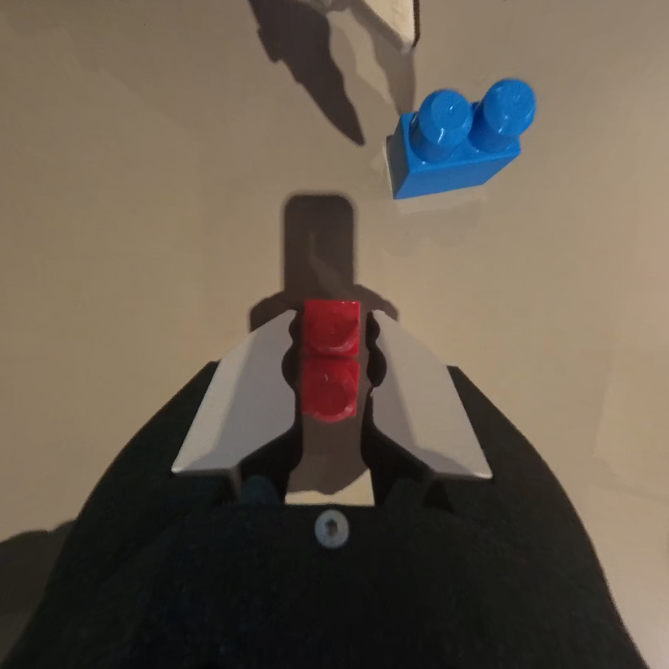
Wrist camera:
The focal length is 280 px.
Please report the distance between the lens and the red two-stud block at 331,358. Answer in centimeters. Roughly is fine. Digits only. 14
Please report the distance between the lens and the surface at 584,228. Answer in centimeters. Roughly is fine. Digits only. 20
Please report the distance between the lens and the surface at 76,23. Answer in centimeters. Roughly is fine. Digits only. 18
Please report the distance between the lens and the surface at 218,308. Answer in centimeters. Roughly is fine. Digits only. 19
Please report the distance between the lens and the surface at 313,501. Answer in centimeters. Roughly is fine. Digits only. 20
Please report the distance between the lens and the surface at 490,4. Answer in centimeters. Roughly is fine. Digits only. 19
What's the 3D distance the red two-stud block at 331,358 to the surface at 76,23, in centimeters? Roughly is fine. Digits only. 27
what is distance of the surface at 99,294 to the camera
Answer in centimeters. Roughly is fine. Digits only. 19
